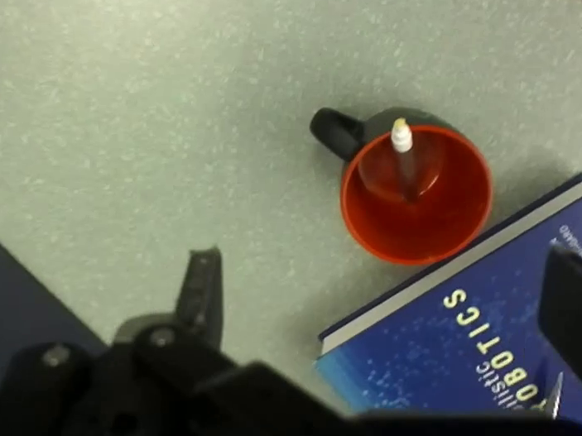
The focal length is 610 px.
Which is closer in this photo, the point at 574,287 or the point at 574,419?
the point at 574,287

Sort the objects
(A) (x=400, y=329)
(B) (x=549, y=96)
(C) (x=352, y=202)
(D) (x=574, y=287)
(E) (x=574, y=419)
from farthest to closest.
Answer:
(E) (x=574, y=419) > (A) (x=400, y=329) > (B) (x=549, y=96) > (C) (x=352, y=202) > (D) (x=574, y=287)

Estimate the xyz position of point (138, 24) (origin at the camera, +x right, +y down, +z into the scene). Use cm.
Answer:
(-10.7, -13.6, 41.6)

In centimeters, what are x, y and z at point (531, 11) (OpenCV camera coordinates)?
(15.7, -13.6, 40.2)

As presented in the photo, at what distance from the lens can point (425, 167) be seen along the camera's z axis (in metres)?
0.425

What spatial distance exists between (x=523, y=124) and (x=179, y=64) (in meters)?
0.245

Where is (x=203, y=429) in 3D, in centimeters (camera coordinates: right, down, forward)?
(-1.4, 3.4, 9.7)

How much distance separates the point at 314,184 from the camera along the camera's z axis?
1.487 ft

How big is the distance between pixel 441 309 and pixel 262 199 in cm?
15.4

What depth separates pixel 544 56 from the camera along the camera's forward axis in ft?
1.353

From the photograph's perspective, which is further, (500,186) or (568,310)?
(500,186)

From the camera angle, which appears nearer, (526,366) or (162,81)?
(162,81)

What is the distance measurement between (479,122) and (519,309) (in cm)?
13.7

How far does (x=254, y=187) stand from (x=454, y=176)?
144mm

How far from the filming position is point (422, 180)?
430 millimetres

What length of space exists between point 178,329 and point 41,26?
37.5cm

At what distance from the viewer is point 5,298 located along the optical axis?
495 millimetres

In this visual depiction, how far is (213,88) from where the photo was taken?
43.0 centimetres

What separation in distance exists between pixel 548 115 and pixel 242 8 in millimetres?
223

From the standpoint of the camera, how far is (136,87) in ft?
1.420

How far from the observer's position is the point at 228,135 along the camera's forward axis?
44.3 centimetres

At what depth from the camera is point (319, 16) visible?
1.342ft

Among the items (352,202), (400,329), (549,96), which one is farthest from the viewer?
(400,329)
